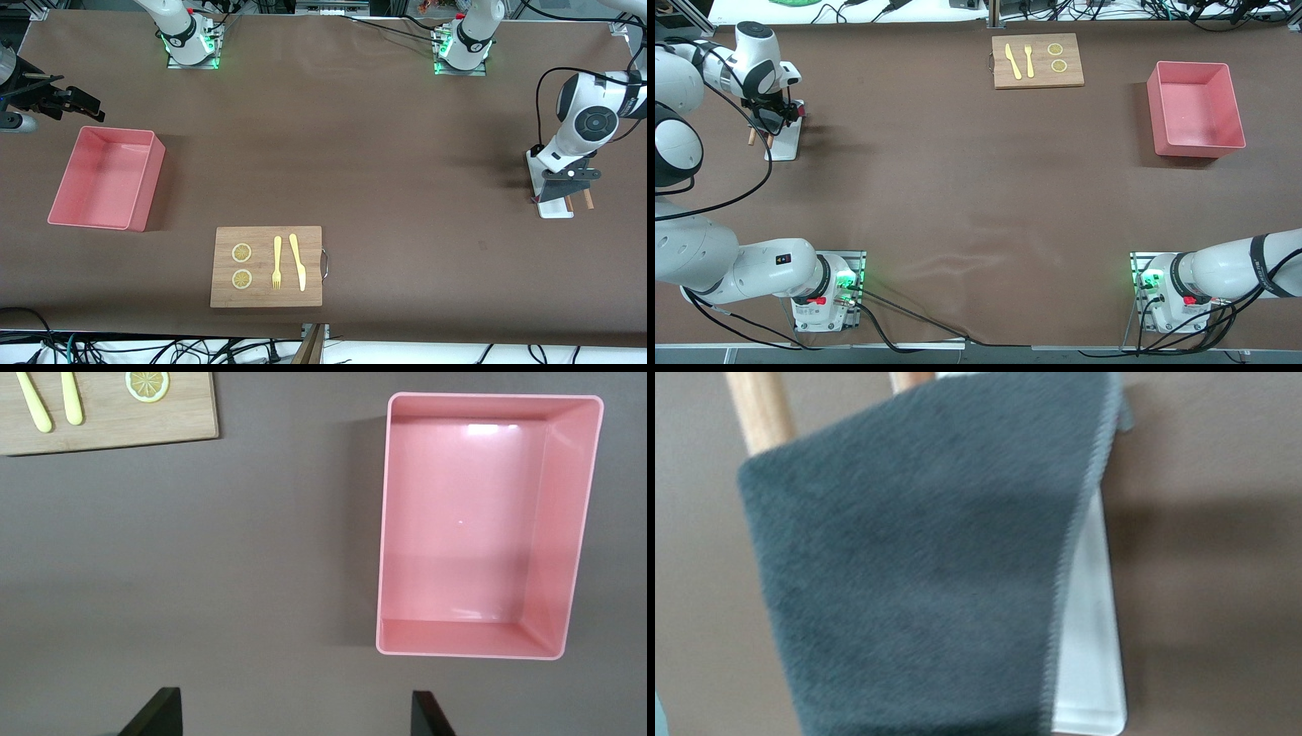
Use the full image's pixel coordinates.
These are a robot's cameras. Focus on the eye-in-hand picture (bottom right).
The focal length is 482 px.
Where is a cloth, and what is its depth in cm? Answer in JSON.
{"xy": [922, 574], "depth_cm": 15.7}
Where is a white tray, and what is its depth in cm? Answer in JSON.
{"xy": [1094, 648], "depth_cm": 27.1}
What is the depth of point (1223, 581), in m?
0.24
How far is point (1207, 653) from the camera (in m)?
0.25
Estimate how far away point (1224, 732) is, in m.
0.26
